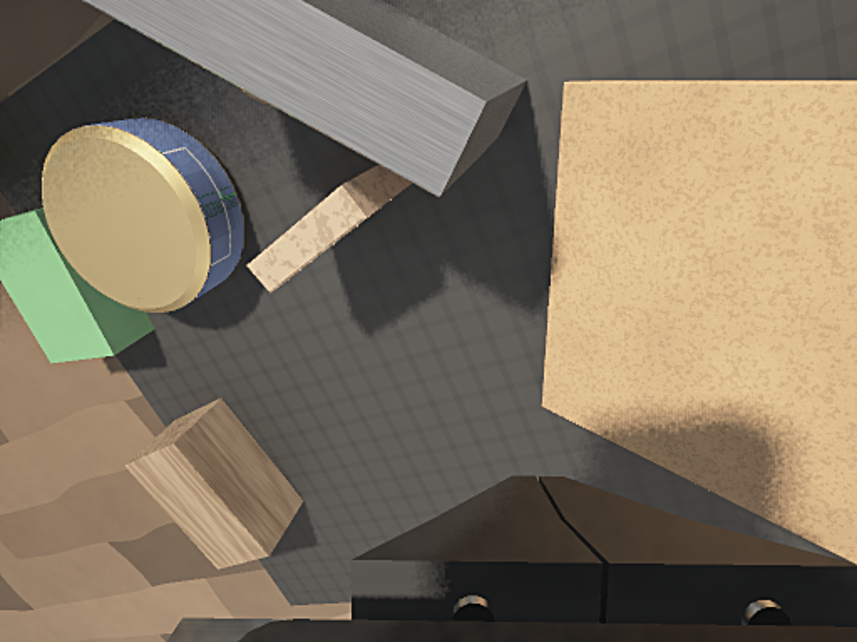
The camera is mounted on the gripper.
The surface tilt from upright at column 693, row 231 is 57 deg.
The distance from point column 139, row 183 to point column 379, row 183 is 10.6 centimeters.
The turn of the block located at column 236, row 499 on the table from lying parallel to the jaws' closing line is 58 deg.
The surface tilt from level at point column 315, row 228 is 0 deg.
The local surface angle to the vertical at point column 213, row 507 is 89 deg.
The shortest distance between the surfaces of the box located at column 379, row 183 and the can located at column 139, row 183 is 3.9 centimeters.
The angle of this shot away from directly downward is 31 deg.
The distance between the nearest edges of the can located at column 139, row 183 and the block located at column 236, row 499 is 7.0 centimeters.
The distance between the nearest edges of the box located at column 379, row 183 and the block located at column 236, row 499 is 13.4 centimeters.
